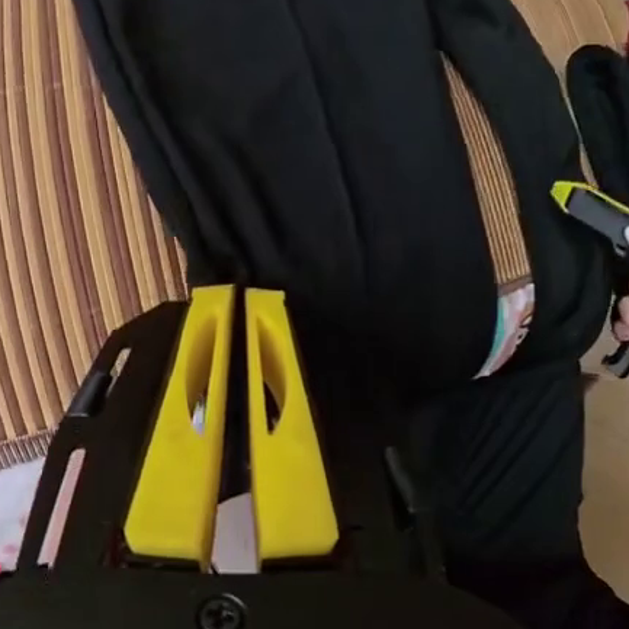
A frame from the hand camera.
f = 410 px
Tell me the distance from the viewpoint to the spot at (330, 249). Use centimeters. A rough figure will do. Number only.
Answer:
19
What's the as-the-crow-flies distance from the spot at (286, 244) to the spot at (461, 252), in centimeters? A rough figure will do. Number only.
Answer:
11
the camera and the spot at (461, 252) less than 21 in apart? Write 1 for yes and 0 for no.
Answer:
1
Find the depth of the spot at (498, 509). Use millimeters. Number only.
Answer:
432
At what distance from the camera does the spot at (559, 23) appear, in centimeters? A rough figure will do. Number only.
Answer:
43
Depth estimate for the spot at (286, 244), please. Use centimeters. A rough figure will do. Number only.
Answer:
18
